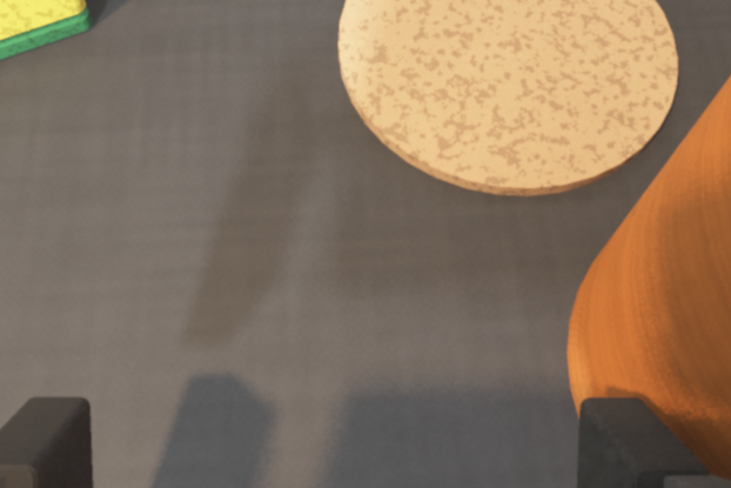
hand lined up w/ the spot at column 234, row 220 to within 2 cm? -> No.
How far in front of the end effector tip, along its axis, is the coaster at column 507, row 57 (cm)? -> Along where the gripper points, the separation between its tips and the coaster at column 507, row 57 is 8.6 cm.
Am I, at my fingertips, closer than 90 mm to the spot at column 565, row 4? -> No.
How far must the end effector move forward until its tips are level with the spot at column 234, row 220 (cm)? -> Projected onto the approach axis, the distance from the fingertips to the spot at column 234, row 220 comes to 6.3 cm.
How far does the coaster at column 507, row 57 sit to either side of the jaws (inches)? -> Centering the tool tip on the coaster at column 507, row 57 calls for a sideways translation of 1.8 in right.
